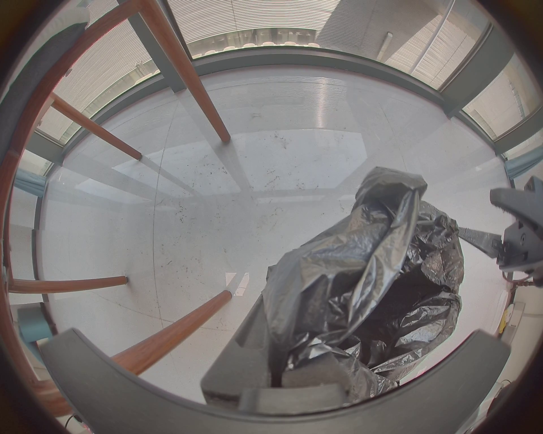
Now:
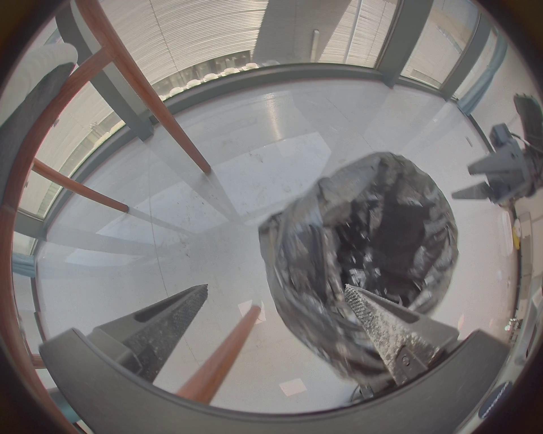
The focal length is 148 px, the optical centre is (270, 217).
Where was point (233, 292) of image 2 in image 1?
[211, 270]
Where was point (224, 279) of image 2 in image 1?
[207, 255]
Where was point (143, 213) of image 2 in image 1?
[152, 167]
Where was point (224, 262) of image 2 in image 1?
[212, 239]
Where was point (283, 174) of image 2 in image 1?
[301, 170]
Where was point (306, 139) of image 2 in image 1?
[340, 139]
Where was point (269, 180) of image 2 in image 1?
[284, 171]
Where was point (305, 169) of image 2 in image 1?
[327, 172]
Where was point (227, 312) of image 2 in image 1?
[200, 286]
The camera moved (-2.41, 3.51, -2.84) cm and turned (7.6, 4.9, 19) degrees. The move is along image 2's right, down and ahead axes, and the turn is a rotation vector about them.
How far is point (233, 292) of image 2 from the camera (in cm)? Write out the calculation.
In image 1: (211, 270)
Lens distortion: too large to triangulate
Estimated depth: about 33.5 cm
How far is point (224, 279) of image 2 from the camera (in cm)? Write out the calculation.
In image 1: (207, 255)
Lens distortion: small
Without the rotation = (207, 255) rotated by (-7.6, -4.9, -19) degrees = (209, 301)
Disparity in y = 301 - 279 = 22 px
Pixels from centre = 301 - 217 = 84 px
Depth = (focal length * move down - pixels from centre * move ahead) / disparity = (148 * 3.51 - 84 * (-2.84)) / 22 = (519.48 - (-238.56)) / 22 = 758.04 / 22 = 34.5 cm
